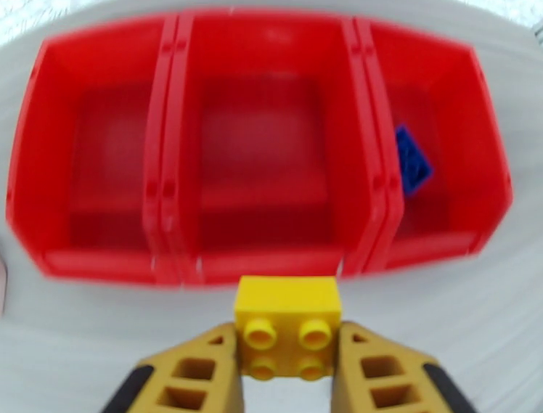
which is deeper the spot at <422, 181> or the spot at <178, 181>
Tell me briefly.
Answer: The spot at <422, 181> is further away.
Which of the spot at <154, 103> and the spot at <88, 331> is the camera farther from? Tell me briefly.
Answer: The spot at <88, 331>, I'd say.
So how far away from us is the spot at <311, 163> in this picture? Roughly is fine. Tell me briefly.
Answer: About 24cm.
